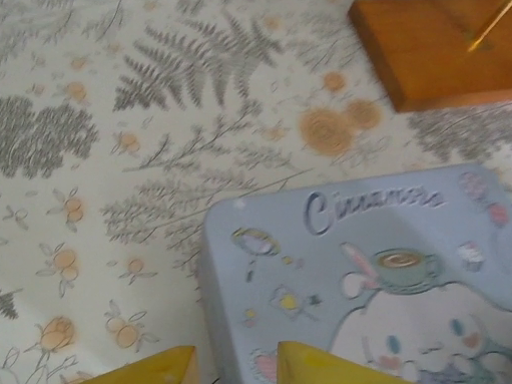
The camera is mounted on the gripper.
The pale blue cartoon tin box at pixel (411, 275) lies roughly 12.9 centimetres from the fingertips.
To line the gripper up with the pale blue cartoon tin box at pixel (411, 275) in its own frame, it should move 8.6 centimetres to the right and 3.5 centimetres down.
